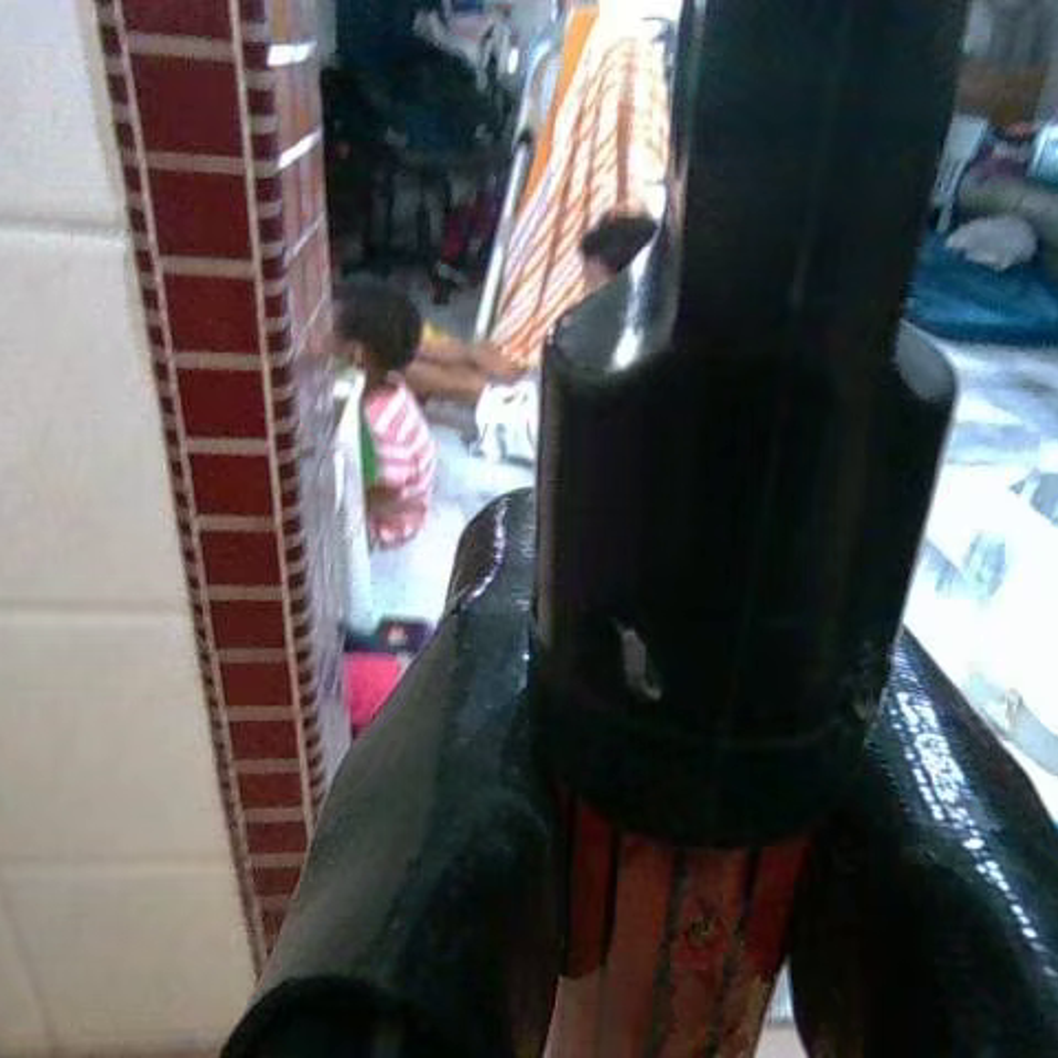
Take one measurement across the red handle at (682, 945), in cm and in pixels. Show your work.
Real span ≈ 1.6 cm
Endpoints: (574, 932), (784, 959)
Span in pixels = √((784 - 574)² + (959 - 932)²) = 212 px
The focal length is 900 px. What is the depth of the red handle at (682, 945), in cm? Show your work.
Depth = focal length × real span / span in pixels = 900 × 1.6 / 212 = 6.8 cm
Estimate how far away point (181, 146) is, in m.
0.412
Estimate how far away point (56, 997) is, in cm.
76.0
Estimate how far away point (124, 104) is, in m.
0.400
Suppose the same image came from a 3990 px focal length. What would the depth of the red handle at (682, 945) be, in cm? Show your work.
Depth = focal length × real span / span in pixels = 3990 × 1.6 / 212 = 30.1 cm
